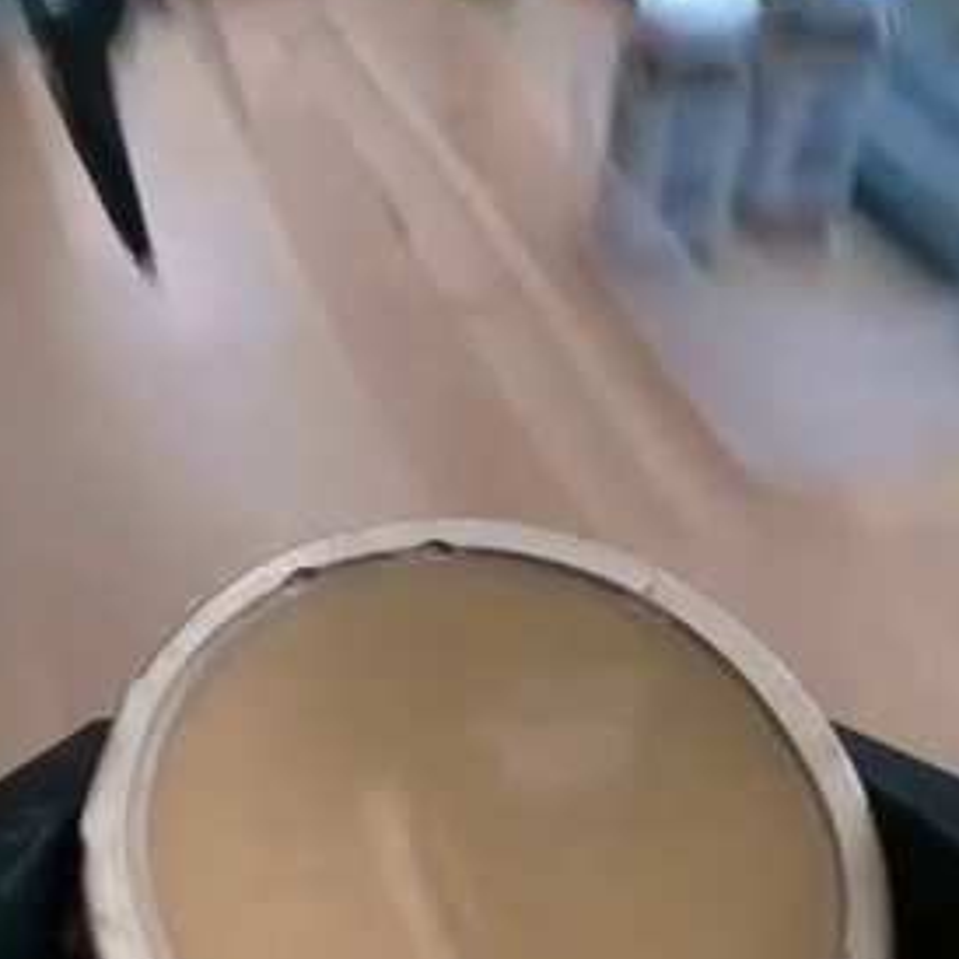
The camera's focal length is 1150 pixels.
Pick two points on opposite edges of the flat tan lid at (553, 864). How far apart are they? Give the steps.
Actual size ≈ 5.9 cm
Edges: (82, 864), (880, 864)
Size in pixels = 880 - 82 = 798 px
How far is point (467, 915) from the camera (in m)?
0.091
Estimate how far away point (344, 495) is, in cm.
41.5
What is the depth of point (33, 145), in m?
0.565
